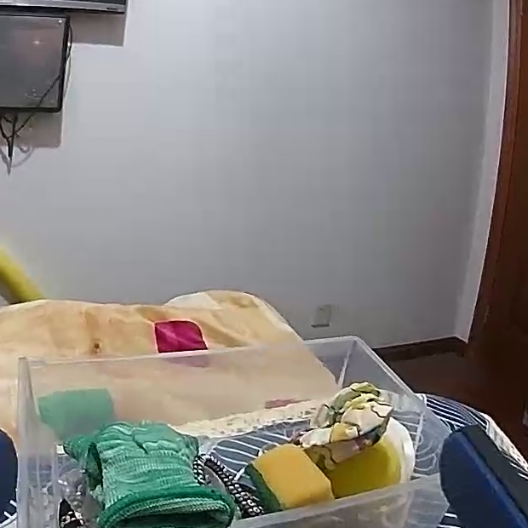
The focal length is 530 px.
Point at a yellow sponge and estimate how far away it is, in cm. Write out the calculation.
Pixel: (288, 480)
Opposite edges: (259, 495), (316, 466)
Span in pixels = √((316 - 259)² + (495 - 466)²) = 64 px
Real span ≈ 3.2 cm
Depth = focal length · real span / span in pixels = 530 · 3.2 / 64 = 26.5 cm
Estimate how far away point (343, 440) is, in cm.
25.5
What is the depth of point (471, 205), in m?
2.308
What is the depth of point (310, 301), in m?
2.057
